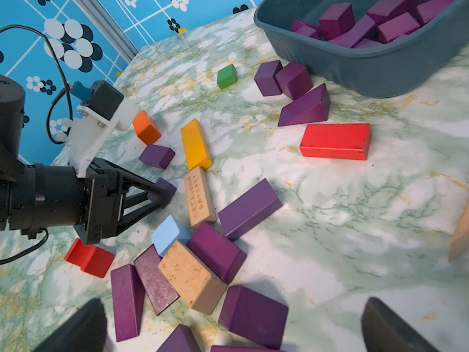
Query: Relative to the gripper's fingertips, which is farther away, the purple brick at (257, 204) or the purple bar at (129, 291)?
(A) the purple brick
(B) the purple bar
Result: B
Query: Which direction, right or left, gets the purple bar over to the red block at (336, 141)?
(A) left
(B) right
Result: B
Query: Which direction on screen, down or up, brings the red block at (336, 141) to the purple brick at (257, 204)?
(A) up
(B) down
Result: B
